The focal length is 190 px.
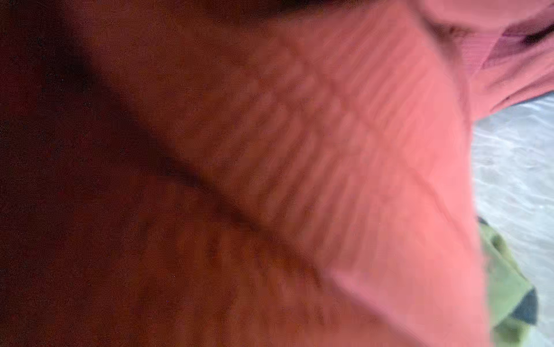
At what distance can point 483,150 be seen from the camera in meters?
0.12

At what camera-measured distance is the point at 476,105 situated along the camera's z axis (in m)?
0.11

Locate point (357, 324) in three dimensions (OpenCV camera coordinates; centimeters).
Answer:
(1.7, 3.0, 4.2)

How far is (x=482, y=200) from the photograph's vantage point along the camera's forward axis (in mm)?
116

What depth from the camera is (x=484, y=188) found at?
0.384 feet

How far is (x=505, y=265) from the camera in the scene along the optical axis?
91mm

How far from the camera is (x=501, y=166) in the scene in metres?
0.12

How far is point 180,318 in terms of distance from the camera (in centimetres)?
3.3

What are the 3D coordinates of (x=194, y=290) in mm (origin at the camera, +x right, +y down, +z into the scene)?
(-15, 20, 35)

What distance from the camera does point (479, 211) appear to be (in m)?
0.12

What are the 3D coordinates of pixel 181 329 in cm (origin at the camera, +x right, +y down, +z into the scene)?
(-1.6, 2.5, 3.3)

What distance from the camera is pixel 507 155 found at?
0.379 ft
